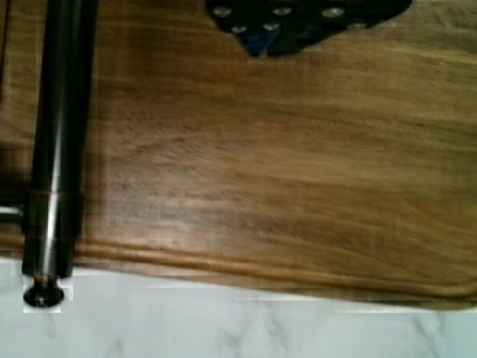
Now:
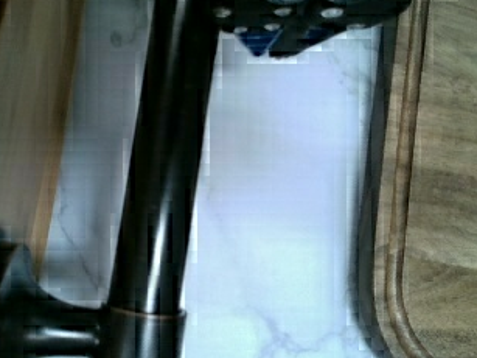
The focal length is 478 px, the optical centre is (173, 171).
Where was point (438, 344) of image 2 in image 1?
out of view
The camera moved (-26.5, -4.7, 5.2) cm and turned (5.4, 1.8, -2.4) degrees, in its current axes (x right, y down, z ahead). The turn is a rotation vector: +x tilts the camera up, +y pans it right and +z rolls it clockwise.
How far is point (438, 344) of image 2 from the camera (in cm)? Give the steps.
In image 1: out of view, so can't triangulate
Depth by eye ≈ 22.8 cm
